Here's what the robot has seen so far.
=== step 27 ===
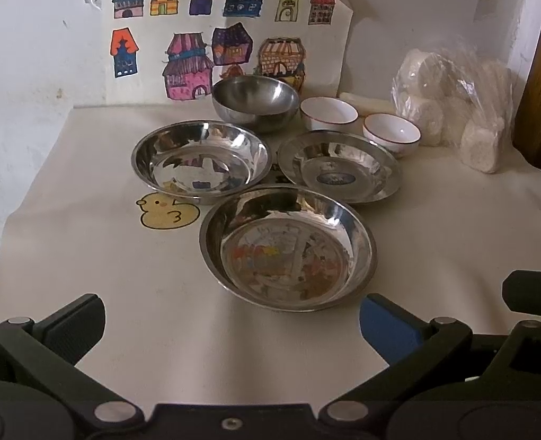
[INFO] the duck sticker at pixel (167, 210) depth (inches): 17.0
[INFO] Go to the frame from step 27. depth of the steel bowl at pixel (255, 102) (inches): 22.7
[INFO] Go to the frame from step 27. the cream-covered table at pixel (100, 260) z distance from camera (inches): 14.5
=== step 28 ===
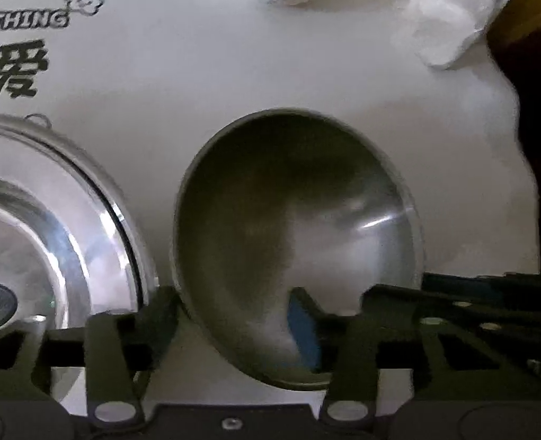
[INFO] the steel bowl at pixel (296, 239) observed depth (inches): 7.2
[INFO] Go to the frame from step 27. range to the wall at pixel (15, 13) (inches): 18.1
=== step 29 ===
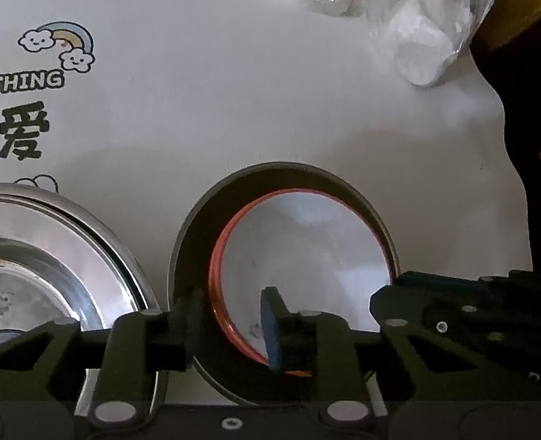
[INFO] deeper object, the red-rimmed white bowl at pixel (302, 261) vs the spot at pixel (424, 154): spot at pixel (424, 154)
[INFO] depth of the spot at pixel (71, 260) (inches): 7.2
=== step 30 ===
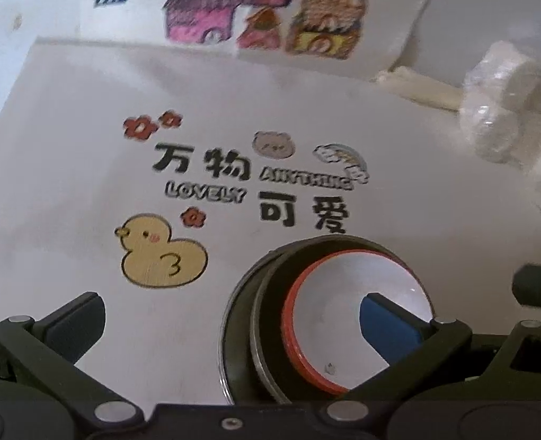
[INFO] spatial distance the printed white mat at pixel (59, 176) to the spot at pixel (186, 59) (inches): 8.0
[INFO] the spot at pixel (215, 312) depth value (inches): 11.1
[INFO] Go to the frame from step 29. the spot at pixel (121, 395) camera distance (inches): 2.5
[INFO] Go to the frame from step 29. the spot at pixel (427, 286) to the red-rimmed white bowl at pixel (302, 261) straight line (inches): 2.5
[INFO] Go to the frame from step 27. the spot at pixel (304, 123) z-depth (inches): 22.6
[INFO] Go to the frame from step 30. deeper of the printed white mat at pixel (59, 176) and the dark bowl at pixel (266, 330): printed white mat
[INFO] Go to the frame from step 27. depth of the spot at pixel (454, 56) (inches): 20.1
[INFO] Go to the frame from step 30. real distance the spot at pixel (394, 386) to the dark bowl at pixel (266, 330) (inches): 6.1
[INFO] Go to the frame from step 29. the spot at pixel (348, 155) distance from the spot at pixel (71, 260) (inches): 8.1
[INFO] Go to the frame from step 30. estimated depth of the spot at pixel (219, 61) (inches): 16.9
